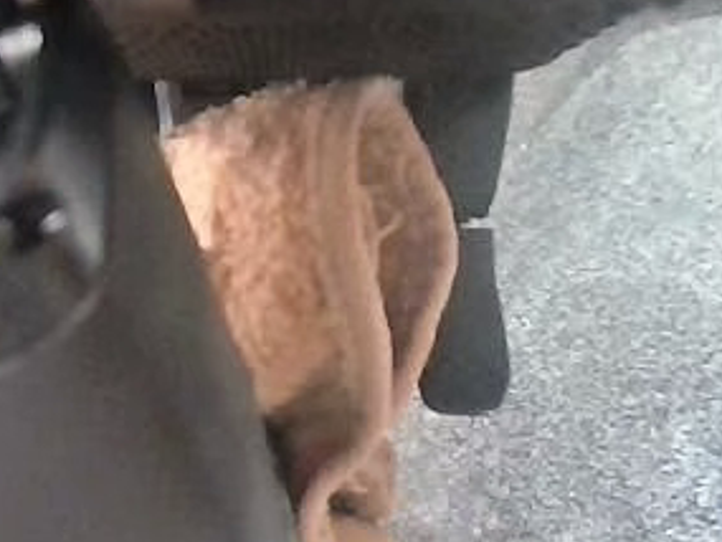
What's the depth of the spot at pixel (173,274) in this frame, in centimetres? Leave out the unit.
6.6
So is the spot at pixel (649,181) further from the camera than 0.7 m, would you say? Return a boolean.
false
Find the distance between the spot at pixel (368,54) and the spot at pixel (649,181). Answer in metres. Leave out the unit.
0.471
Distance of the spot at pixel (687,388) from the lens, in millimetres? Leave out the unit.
467
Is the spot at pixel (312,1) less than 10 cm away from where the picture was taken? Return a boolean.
true
